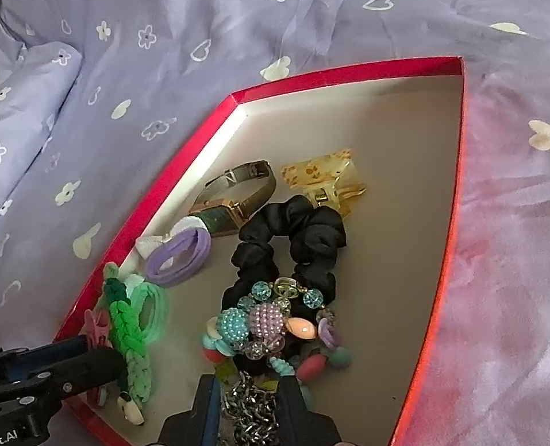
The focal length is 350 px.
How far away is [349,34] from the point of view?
1.081 ft

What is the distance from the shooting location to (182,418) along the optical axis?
0.083m

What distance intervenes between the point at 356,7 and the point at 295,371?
1.260 ft

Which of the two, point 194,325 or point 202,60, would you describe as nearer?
point 194,325

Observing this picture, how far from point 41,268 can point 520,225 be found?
39.9 centimetres

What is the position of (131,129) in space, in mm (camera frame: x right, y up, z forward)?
(-175, 124, 410)

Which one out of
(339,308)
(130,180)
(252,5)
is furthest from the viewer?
(252,5)

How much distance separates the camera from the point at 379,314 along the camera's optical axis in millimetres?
140

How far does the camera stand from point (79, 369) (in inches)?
5.64

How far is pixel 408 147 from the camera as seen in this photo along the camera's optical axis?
203mm

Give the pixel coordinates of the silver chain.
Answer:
(250,427)

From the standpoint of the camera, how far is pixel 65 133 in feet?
1.796

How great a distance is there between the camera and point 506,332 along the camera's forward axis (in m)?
0.114

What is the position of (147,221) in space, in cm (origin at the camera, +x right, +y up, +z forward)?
(-9.5, 0.3, 25.6)

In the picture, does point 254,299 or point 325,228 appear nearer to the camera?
point 254,299

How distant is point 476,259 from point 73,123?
64.0 cm

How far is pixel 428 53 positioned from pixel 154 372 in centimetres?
31.5

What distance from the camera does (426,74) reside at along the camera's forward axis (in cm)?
22.6
